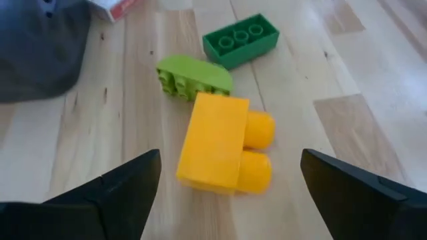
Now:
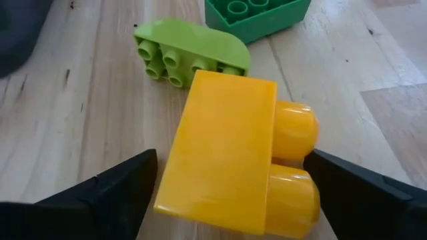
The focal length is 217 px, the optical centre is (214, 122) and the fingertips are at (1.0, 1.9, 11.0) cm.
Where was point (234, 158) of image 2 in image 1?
[221, 148]
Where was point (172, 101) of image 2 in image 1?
[181, 109]
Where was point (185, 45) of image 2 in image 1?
[190, 75]
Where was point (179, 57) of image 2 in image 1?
[186, 82]
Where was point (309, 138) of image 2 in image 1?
[269, 135]
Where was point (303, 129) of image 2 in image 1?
[265, 129]
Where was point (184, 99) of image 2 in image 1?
[190, 109]
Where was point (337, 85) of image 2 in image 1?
[297, 96]
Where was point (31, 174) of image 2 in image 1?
[91, 161]
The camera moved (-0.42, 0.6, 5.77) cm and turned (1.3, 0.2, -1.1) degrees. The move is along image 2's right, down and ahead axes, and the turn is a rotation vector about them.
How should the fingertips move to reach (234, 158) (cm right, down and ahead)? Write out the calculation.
In image 1: (221, 148)
Lens distortion: small, but the parallax is too slight for a reliable depth
Depth by eye ≈ 8.0 cm
Right of the camera = (x - centre x) × depth / focal length = (234 - 214) × 8.0 / 217 = 0.7 cm
Down from the camera = (y - centre y) × depth / focal length = (158 - 122) × 8.0 / 217 = 1.3 cm
Offset = (right, down, depth) - fingertips = (0.7, 1.3, 8.0) - (1.0, 1.9, 11.0) = (-0.3, -0.6, -3.0) cm
Is that point where the fingertips would close? maybe
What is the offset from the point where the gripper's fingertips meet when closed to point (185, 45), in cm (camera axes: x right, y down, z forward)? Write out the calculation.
In image 1: (190, 75)
Lens distortion: small
Without the rotation = (190, 75) rotated by (-1.3, -0.2, 1.1) degrees = (190, 80)
Parallax in y = 80 - 45 = 35 px
Pixels from centre = 80 - 122 = -42 px
Depth = (focal length × move down - pixels from centre × move ahead) / parallax = (217 × 0.6 - (-42) × 5.77) / 35 = (130.2 - (-242.34)) / 35 = 372.54 / 35 = 10.6 cm
Right of the camera = (x - centre x) × depth / focal length = (185 - 214) × 10.6 / 217 = -1.4 cm
Down from the camera = (y - centre y) × depth / focal length = (45 - 122) × 10.6 / 217 = -3.8 cm
Offset = (right, down, depth) - fingertips = (-1.4, -3.8, 10.6) - (1.0, 1.9, 11.0) = (-2.4, -5.7, -0.4) cm
Is that point where the fingertips would close? no
